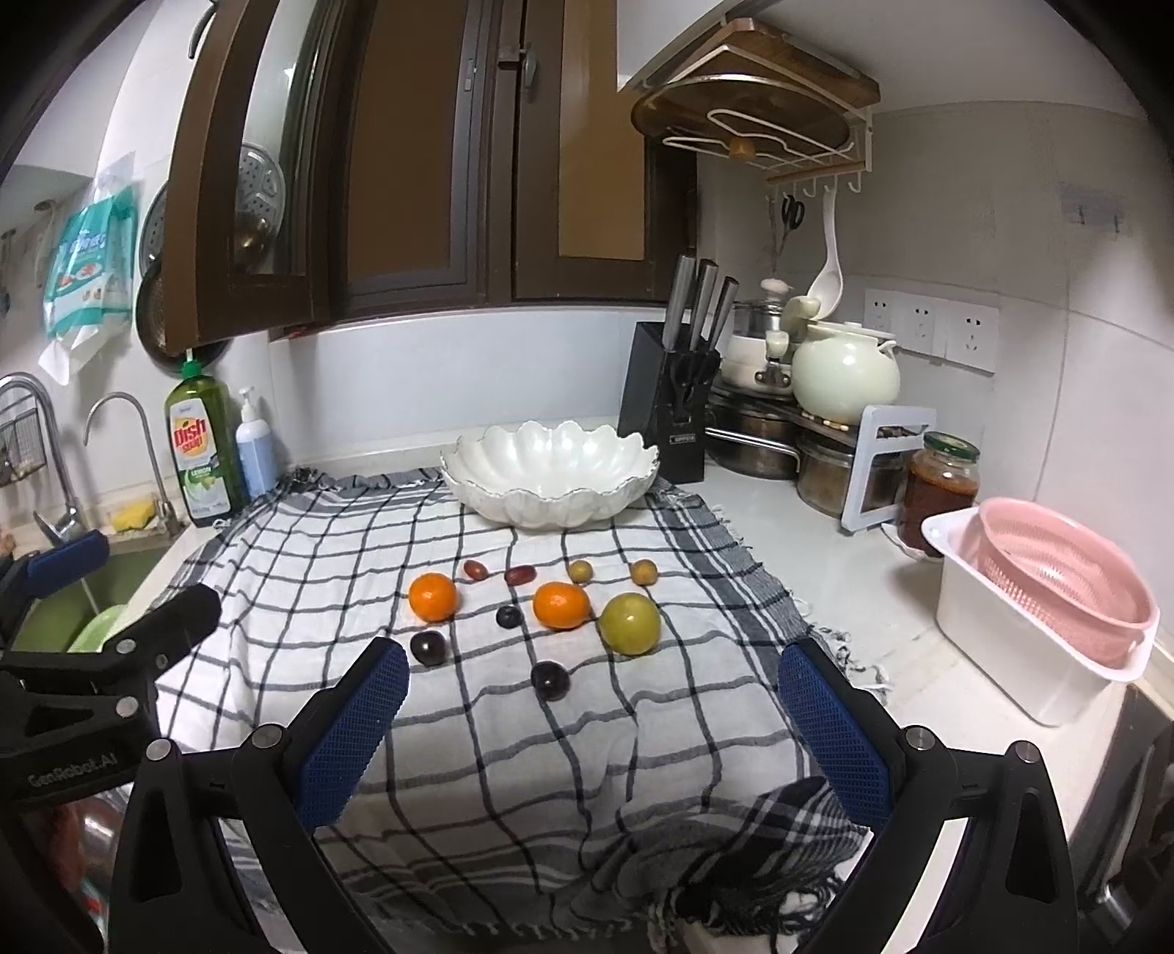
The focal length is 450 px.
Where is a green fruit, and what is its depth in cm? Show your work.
Pixel: (629, 624)
Edge pixels: (629, 593), (629, 655)
Span in pixels = 655 − 593 = 62 px
Physical span ≈ 4.8 cm
Depth = focal length × physical span ÷ span in pixels = 450 × 4.8 ÷ 62 = 34.8 cm
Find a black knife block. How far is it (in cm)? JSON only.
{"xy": [654, 412], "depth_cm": 62.2}
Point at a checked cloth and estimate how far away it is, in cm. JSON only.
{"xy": [662, 793], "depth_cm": 22.3}
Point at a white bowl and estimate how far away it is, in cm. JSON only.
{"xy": [556, 472], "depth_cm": 67.6}
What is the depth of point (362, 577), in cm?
42.9
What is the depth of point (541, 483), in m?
0.643
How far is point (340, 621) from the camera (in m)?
0.360
